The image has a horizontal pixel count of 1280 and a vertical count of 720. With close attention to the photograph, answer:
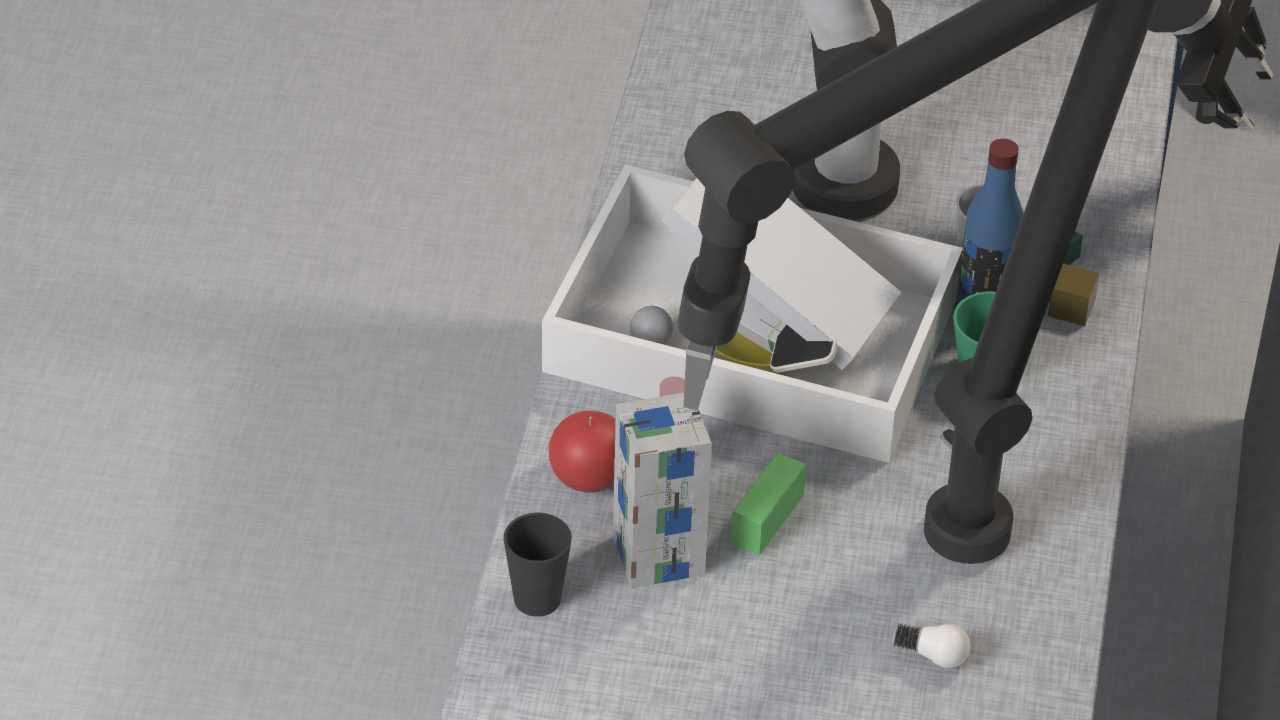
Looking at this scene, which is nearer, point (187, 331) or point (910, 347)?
point (910, 347)

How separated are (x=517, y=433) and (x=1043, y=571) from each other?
3.941 feet

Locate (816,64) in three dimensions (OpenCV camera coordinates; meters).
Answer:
(0.188, -0.315, 3.826)

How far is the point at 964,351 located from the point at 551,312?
1.414 ft

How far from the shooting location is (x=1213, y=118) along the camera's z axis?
12.605ft

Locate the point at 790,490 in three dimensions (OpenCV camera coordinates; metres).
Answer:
(0.151, 0.131, 3.597)

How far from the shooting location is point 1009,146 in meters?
3.686

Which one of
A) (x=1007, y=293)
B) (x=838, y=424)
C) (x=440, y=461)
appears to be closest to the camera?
(x=1007, y=293)

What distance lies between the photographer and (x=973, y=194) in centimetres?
385.7

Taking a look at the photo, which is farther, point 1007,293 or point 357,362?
point 357,362

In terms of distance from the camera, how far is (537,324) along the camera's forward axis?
4780 mm

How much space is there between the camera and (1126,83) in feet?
10.604

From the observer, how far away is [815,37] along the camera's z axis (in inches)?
150.09

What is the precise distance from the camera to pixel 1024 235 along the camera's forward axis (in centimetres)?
334.1

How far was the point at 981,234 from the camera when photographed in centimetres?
373.5

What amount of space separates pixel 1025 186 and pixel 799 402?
48.1cm

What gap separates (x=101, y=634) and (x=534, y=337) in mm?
741
